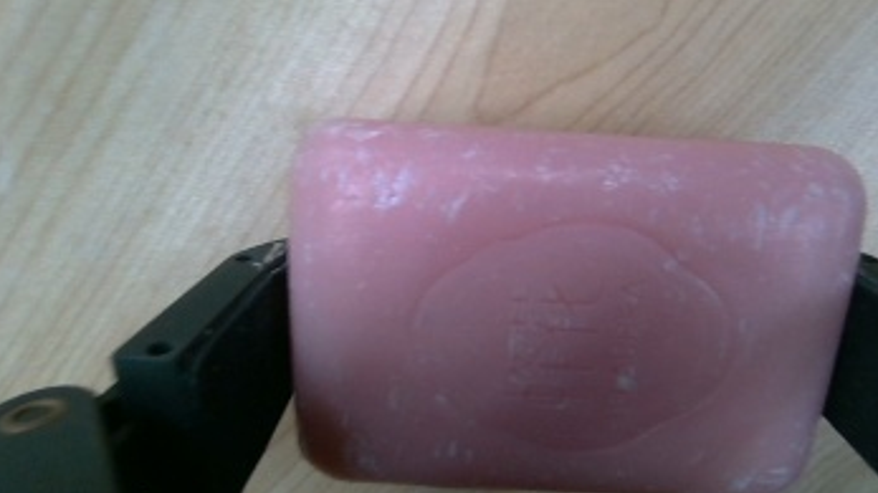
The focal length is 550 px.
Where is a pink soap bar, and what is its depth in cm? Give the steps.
Pixel: (573, 292)
Opposite edges: (292, 297), (840, 328)
Size in pixels = √((840 - 292)² + (328 - 297)²) = 549 px
True size ≈ 7.3 cm
Distance from the camera = focal length × true size / size in pixels = 550 × 7.3 / 549 = 7.3 cm
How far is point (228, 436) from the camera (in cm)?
7.0
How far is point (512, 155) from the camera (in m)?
0.068
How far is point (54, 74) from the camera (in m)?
0.092
